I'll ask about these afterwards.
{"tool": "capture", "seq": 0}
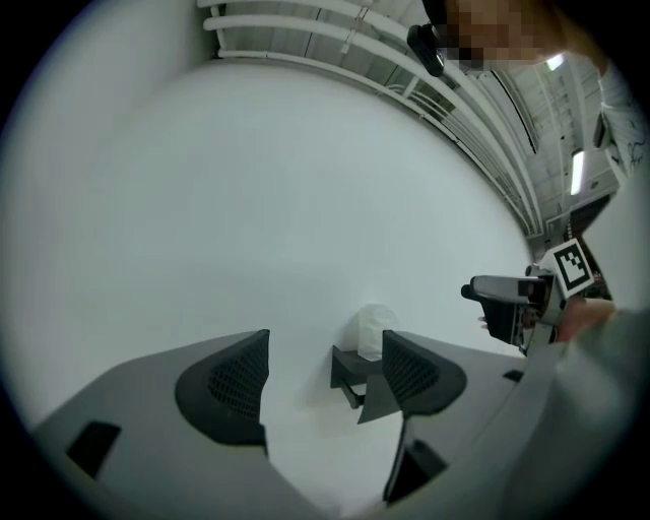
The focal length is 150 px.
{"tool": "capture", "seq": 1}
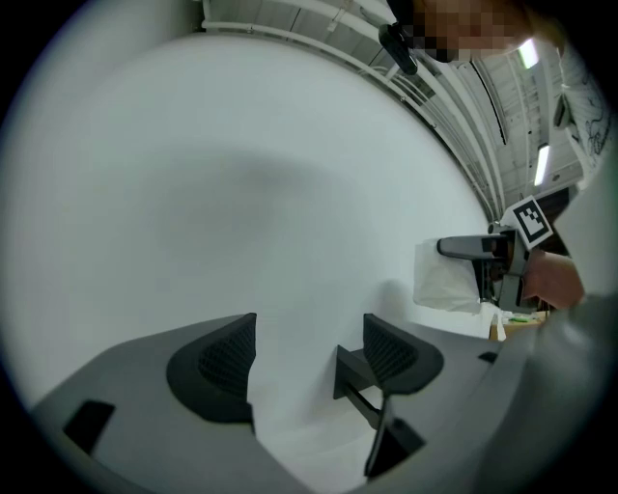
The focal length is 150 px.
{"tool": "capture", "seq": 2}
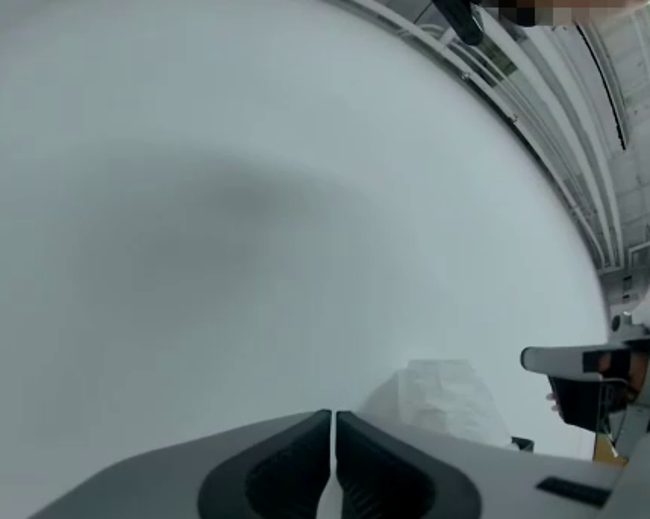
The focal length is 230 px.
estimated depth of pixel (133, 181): 16 centimetres
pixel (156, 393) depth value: 11 centimetres
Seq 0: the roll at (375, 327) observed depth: 25 centimetres
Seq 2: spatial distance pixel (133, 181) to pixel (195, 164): 6 centimetres
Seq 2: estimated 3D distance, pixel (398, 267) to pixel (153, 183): 25 centimetres
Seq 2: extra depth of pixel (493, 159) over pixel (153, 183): 41 centimetres
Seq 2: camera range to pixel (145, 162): 17 centimetres
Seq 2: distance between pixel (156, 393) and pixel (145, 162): 19 centimetres
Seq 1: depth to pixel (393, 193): 28 centimetres
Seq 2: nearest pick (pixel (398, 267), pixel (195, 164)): pixel (195, 164)
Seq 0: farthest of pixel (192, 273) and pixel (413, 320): pixel (413, 320)
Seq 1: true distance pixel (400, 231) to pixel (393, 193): 9 centimetres
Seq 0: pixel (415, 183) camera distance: 51 centimetres
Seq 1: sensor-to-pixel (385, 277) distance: 22 centimetres
